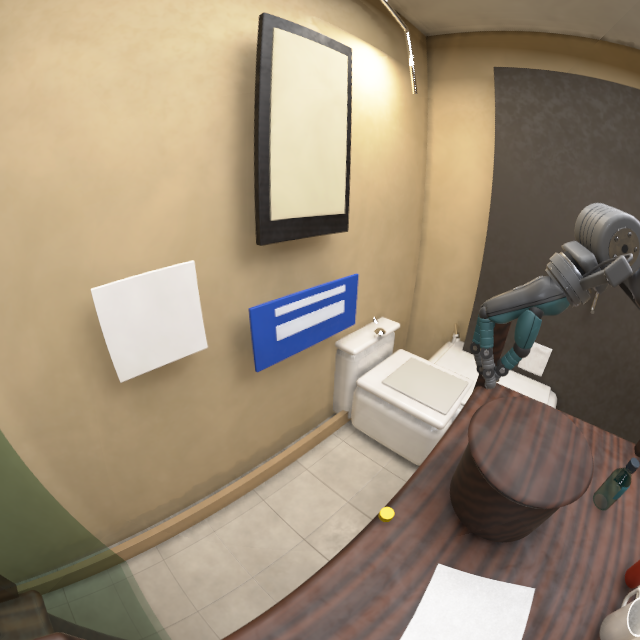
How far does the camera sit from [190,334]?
819 mm

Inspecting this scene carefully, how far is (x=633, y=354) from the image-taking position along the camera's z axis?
977mm

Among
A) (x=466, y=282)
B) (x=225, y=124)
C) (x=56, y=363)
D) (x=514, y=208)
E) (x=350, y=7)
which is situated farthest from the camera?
(x=466, y=282)

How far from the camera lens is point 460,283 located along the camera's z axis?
6.068 feet

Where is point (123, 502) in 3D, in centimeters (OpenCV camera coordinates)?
(-84.3, 78.3, 89.3)

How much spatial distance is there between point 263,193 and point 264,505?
1.369 metres

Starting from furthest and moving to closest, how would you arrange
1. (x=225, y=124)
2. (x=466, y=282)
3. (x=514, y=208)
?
(x=466, y=282)
(x=514, y=208)
(x=225, y=124)

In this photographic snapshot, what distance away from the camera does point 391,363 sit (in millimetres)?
1714

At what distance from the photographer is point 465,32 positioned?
109.0 cm

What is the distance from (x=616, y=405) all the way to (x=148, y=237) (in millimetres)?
2472

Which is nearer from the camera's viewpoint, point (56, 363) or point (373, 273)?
point (56, 363)

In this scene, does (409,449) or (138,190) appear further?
(409,449)

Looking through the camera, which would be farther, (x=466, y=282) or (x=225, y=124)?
(x=466, y=282)

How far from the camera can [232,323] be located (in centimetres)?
108.1

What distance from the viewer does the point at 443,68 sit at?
133.1cm

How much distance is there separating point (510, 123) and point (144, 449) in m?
2.386

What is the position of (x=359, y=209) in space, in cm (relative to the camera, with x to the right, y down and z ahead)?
(19.7, -55.1, 139.0)

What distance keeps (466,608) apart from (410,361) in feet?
4.839

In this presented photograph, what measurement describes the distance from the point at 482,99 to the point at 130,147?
1.897m

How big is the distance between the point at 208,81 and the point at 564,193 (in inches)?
67.35

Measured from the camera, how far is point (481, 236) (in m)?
1.638

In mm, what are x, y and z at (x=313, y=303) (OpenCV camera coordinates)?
(-26, -66, 1169)

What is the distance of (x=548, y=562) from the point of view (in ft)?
1.036
